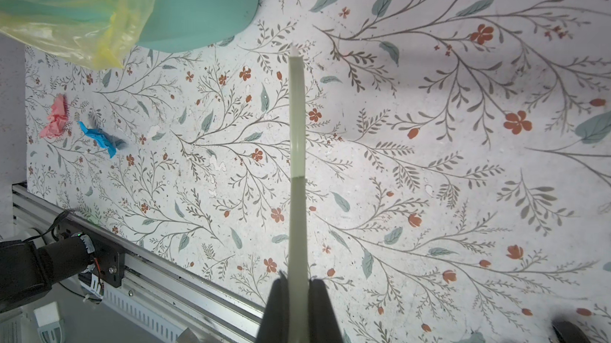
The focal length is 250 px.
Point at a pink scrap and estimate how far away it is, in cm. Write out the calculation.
Position in the image: (52, 130)
Edge pixels: (49, 137), (64, 101)
Size in the image = √((64 - 49)² + (137 - 101)²) = 39 px
Actual size ≈ 7.0 cm
Depth = focal length · actual size / size in the image = 250 · 7.0 / 39 = 44.9 cm
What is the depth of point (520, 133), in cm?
20.8
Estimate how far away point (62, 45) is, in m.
0.220
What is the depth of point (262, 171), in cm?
31.1
